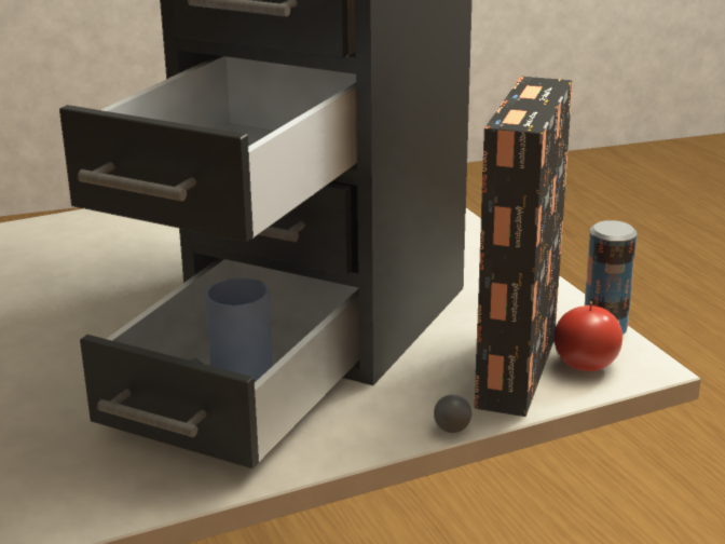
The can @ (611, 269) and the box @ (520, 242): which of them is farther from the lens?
The can

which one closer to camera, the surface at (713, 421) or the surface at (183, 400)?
The surface at (183, 400)

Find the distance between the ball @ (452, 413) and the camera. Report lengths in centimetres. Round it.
123 centimetres

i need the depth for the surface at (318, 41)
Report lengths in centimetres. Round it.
118 centimetres

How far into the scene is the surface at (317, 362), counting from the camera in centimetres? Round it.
126 centimetres

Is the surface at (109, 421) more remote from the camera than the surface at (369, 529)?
Nope

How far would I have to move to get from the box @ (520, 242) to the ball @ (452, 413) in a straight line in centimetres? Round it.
19 centimetres

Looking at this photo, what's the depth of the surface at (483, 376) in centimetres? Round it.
127 centimetres

